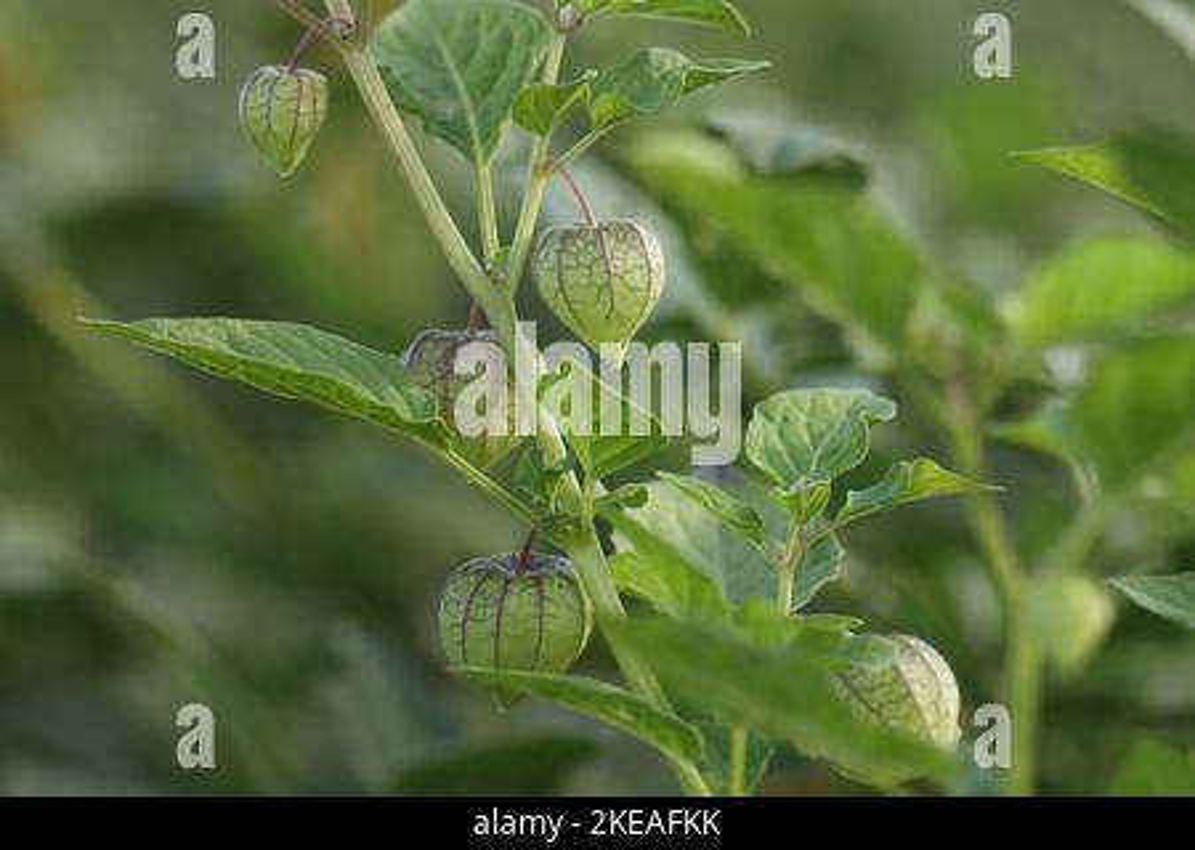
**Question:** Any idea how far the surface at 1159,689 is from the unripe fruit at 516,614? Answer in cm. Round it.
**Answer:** 31

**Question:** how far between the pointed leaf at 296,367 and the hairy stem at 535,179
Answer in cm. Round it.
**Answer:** 5

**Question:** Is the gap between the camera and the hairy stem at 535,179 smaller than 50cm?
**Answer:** nope

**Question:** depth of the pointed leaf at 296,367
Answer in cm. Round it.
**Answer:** 58

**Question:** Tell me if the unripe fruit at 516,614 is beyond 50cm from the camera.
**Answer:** yep

